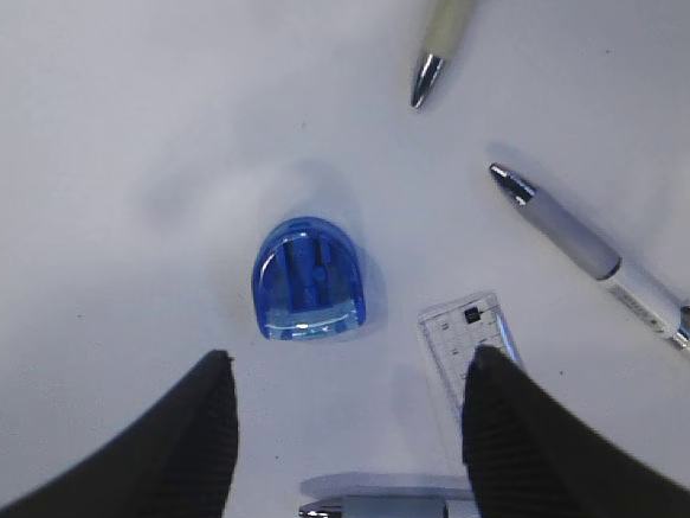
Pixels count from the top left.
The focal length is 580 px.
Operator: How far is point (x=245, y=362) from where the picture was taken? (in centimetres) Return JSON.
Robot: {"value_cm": 21.4}
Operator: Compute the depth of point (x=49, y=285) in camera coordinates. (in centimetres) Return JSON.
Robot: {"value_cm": 20.5}
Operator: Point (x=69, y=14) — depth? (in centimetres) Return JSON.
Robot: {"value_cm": 18.3}
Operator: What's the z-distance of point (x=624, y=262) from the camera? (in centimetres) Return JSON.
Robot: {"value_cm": 20.1}
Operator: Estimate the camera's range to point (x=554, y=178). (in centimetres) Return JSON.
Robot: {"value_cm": 19.8}
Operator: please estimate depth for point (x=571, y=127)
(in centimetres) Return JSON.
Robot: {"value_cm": 19.4}
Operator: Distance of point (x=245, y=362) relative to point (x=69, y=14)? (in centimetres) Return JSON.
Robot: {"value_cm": 12.8}
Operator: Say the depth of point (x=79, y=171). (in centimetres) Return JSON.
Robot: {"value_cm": 19.5}
